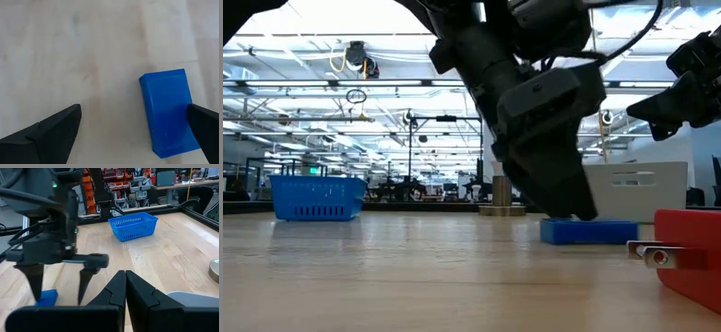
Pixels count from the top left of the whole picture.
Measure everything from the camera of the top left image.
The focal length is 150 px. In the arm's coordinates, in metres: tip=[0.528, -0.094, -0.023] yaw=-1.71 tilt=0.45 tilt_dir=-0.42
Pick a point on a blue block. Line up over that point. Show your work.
Blue block: at (168, 109)
Going straight down, the gripper lands at: (129, 107)
Gap right in the image ≈ 0.026 m
Gap up in the image ≈ 0.000 m
Image right, in the arm's axes = (cos(yaw), sin(yaw)) = (cos(-1.71), sin(-1.71)) = (-0.139, -0.990)
Image up, in the arm's axes = (-sin(yaw), cos(yaw)) = (0.990, -0.139)
Move = gap right · image right + gap up · image up = 0.026 · (-0.139, -0.990) + 0.000 · (0.990, -0.139) = (-0.004, -0.026) m
Target = tip + move = (0.528, -0.094) + (-0.004, -0.026) = (0.524, -0.120) m
Length of the move = √((-0.004)² + (-0.026)²) = 0.026 m
Lined up before moving (within 0.02 m)? 0.026 ≥ 0.02, so no
